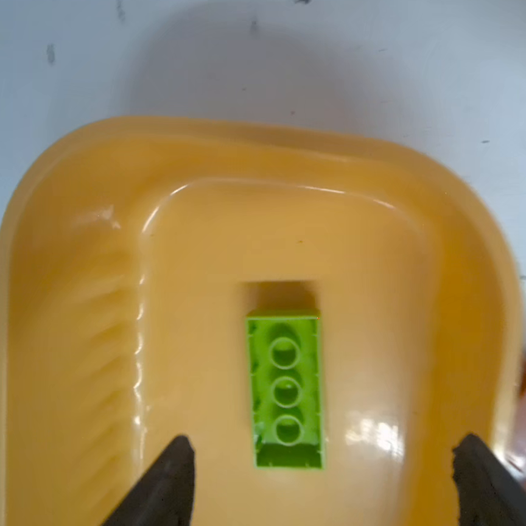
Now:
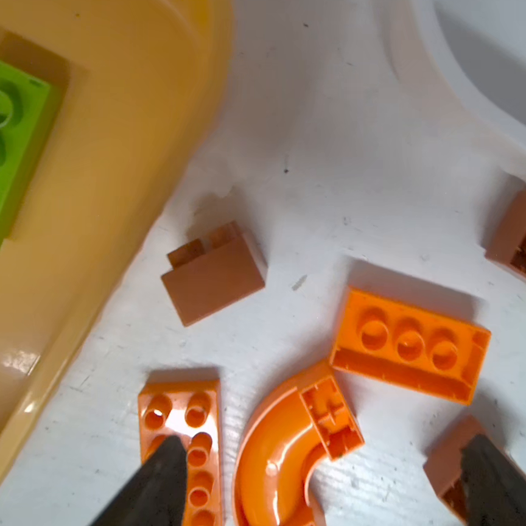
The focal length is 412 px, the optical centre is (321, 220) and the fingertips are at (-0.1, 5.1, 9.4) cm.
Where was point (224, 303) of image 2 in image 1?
out of view
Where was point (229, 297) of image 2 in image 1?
out of view
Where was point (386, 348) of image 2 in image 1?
out of view
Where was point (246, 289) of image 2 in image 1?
out of view
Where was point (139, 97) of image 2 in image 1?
[372, 281]
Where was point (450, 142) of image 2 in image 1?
out of view
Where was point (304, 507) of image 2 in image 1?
out of view
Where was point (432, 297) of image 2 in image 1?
out of view
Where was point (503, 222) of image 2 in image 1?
out of view
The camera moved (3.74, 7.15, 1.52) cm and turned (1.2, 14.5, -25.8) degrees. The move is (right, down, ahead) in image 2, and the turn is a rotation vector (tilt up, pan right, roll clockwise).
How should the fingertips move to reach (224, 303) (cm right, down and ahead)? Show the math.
In image 1: out of view, so can't triangulate
Estimated depth ≈ 14.5 cm
Right of the camera ≈ -3.4 cm
Down from the camera ≈ 2.7 cm
From the fingertips = (right, down, depth) - fingertips = (-3.4, 2.7, 14.5) - (-0.1, 5.1, 9.4) = (-3.3, -2.4, 5.1) cm
Between the fingers? no
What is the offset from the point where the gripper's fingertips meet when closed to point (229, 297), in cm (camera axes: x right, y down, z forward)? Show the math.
In image 1: out of view, so can't triangulate
Estimated depth ≈ 14.6 cm
Right of the camera ≈ -3.3 cm
Down from the camera ≈ 2.5 cm
From the fingertips = (right, down, depth) - fingertips = (-3.3, 2.5, 14.6) - (-0.1, 5.1, 9.4) = (-3.2, -2.6, 5.2) cm
Between the fingers? no
